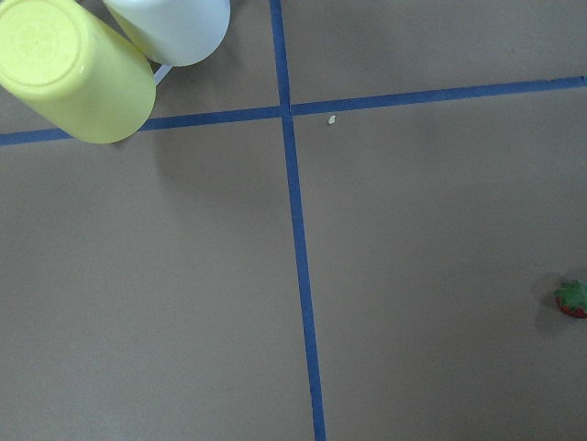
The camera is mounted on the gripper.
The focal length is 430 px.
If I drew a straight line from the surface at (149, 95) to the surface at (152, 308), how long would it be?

7.2 inches

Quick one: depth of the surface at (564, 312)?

14.6 inches

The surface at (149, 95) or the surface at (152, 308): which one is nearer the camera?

the surface at (149, 95)

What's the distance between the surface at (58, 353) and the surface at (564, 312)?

17.4 inches

